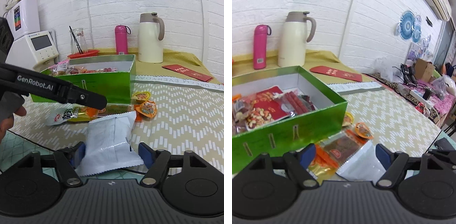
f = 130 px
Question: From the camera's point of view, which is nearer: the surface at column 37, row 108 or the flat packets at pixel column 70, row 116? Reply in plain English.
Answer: The flat packets at pixel column 70, row 116 is closer to the camera.

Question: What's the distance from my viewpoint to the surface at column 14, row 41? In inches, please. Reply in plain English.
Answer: 23.3 inches, roughly.

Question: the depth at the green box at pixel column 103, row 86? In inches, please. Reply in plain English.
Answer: Roughly 10.0 inches from the viewpoint.

